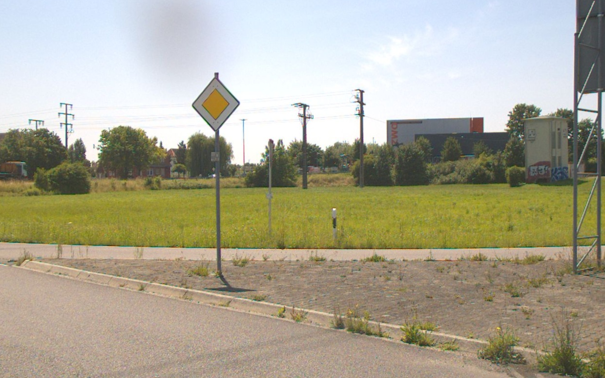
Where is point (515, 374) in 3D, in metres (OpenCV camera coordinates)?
(1.81, 1.50, 6.67)

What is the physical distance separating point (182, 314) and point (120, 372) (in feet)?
9.85

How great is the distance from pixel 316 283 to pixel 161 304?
7.59ft

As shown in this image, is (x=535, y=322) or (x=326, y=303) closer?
(x=535, y=322)

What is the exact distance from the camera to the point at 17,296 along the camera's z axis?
1098 cm

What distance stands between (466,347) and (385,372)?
4.31 ft

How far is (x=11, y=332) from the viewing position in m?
8.42

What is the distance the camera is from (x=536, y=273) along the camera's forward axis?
12.3 m

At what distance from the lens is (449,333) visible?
25.6 feet

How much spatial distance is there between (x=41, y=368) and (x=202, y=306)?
11.3ft

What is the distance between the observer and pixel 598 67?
43.8ft

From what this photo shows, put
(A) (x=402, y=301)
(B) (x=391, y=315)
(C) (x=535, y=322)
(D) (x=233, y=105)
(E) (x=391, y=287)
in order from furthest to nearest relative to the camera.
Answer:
(D) (x=233, y=105)
(E) (x=391, y=287)
(A) (x=402, y=301)
(B) (x=391, y=315)
(C) (x=535, y=322)

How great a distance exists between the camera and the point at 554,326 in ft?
26.3

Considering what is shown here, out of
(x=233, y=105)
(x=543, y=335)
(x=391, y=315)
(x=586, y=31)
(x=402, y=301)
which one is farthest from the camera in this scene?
(x=586, y=31)

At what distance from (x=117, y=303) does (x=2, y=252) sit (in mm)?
9120

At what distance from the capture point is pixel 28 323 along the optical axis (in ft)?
29.6

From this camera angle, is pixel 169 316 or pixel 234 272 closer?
pixel 169 316

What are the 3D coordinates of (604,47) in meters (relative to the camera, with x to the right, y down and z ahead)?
(5.12, -2.28, 13.25)

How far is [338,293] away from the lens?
10.4 m

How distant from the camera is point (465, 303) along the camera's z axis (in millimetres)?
9501

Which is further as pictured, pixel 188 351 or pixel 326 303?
pixel 326 303

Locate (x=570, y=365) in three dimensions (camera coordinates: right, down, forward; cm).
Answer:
(228, 143, 666)

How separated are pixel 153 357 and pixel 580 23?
9871 mm
